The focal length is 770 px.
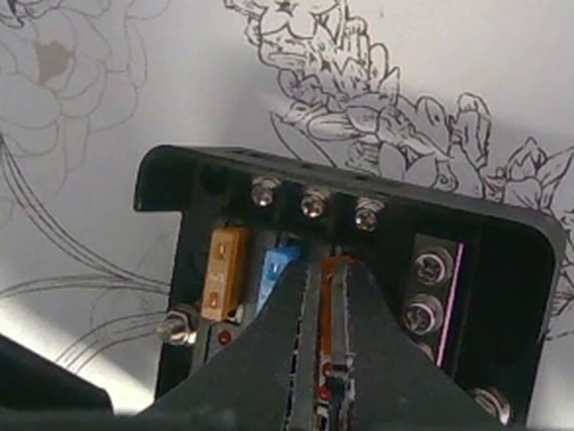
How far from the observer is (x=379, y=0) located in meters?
0.176

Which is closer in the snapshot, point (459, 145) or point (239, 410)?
point (239, 410)

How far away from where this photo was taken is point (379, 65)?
6.98 inches

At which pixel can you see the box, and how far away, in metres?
(496,283), 0.149 metres

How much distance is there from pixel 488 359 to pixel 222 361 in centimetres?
7.7

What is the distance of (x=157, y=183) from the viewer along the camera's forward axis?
0.555 feet

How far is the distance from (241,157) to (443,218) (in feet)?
0.155

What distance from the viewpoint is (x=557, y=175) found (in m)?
0.163

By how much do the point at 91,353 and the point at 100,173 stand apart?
5.0 cm

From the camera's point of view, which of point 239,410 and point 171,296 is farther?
point 171,296

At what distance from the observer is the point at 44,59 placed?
0.217 m

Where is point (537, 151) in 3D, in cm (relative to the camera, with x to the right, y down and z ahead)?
(5.5, -1.4, 16.4)

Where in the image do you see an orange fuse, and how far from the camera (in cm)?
(332, 296), 12.3 cm

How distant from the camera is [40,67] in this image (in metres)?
0.218

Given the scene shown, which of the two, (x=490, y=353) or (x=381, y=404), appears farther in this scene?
(x=490, y=353)

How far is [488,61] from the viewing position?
0.547 feet

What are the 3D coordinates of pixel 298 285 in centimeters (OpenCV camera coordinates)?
(0.2, 1.1, 12.6)

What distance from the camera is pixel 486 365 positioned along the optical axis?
0.155 meters

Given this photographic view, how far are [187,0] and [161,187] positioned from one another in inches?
2.19
